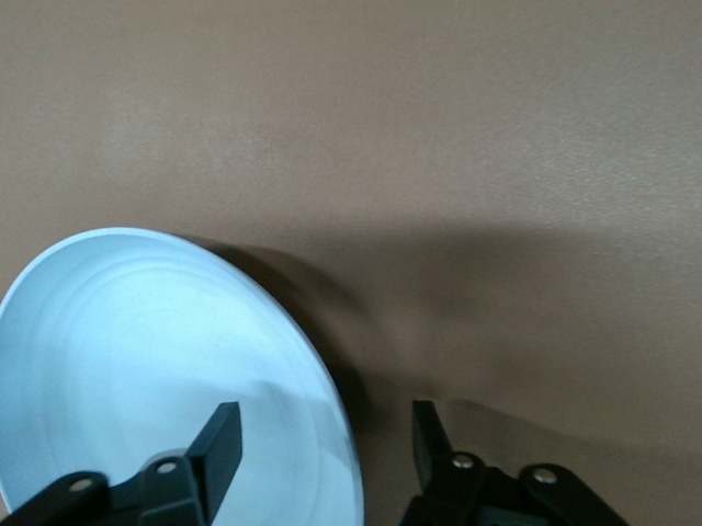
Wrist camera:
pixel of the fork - Can't see any fork.
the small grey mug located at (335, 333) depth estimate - Not in view.
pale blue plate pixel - (144, 362)
